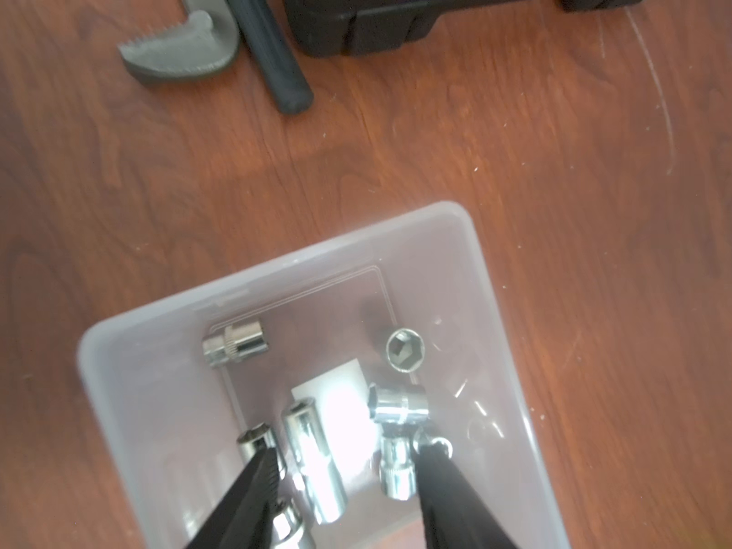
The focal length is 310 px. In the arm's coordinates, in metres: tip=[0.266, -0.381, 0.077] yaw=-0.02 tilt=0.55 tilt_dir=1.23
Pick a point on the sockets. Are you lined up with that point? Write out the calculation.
Sockets: at (313, 452)
Going straight down, the gripper lands at: (329, 395)
Gap right in the image ≈ -0.008 m
Gap up in the image ≈ -0.022 m
Image right, in the arm's axes = (cos(yaw), sin(yaw)) = (cos(-0.02), sin(-0.02)) = (1.000, -0.020)
Image up, in the arm's axes = (-sin(yaw), cos(yaw)) = (0.020, 1.000)
Move = gap right × image right + gap up × image up = -0.008 × (1.000, -0.020) + (-0.022) × (0.020, 1.000) = (-0.008, -0.022) m
Goal = tip + move = (0.266, -0.381) + (-0.008, -0.022) = (0.258, -0.403) m
Distance to move = √((-0.008)² + (-0.022)²) = 0.023 m
Lined up (within 0.02 m)? 0.023 ≥ 0.02, so no
